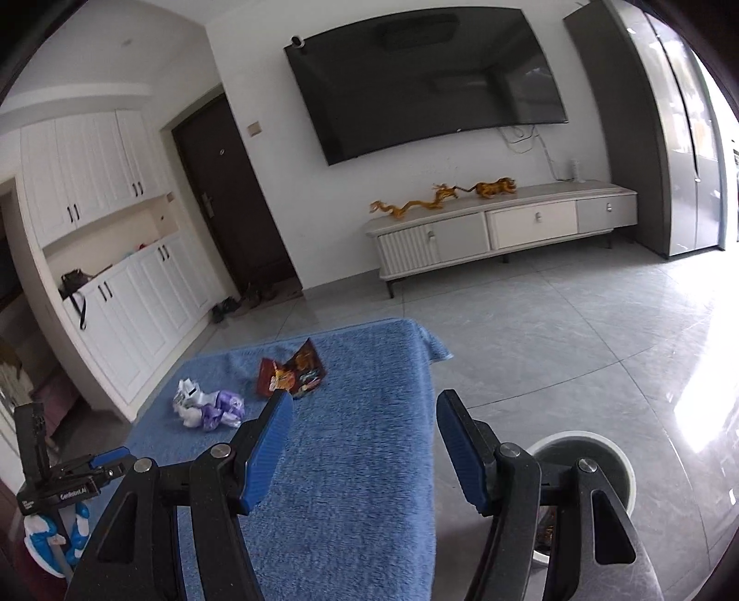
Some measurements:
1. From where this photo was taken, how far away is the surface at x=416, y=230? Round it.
140 cm
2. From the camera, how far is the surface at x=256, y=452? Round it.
9 cm
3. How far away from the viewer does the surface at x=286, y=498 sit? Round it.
26 cm
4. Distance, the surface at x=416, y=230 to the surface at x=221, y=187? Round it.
192 cm
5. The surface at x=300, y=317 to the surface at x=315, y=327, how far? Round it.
23 cm
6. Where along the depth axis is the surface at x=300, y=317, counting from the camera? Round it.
182 cm
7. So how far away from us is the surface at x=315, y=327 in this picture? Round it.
164 cm
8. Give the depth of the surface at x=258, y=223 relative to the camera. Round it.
232 cm
